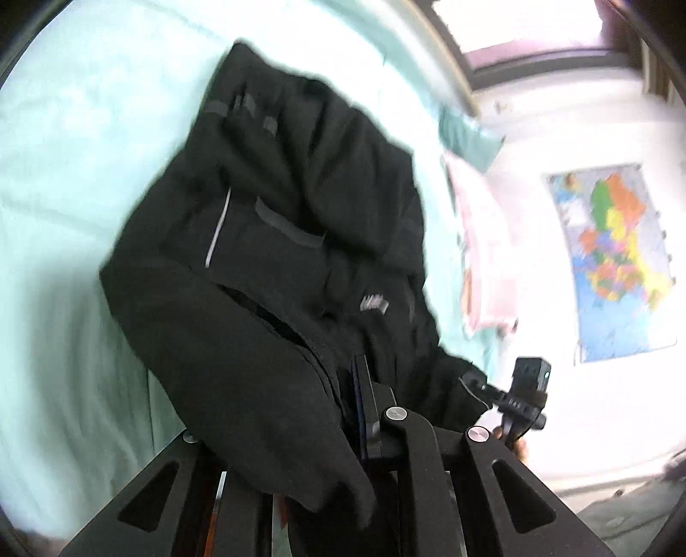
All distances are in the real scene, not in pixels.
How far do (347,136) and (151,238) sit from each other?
0.800 ft

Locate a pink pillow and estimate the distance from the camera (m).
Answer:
(484, 249), 0.809 m

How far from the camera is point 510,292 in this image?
0.841m

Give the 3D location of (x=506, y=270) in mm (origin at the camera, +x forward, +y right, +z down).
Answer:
(838, 623, -76)

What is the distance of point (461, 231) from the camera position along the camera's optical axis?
2.732 ft

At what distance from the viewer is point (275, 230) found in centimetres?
24.9

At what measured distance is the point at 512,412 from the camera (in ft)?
1.078

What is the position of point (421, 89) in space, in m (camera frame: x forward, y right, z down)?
(0.777, 0.327, -0.783)

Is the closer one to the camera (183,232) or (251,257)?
(183,232)

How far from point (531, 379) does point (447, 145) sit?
968 mm

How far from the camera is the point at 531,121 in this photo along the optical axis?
0.800 meters

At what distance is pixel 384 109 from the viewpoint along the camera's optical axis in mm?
560

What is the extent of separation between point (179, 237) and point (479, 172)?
46.90 inches

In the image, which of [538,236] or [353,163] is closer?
[353,163]

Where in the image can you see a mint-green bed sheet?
(85,172)

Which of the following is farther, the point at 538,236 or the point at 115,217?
the point at 538,236

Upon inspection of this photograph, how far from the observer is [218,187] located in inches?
8.15

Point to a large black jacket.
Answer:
(278,256)

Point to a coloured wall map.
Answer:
(617, 265)

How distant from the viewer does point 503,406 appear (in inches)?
13.38

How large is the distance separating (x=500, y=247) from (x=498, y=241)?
0.025 m
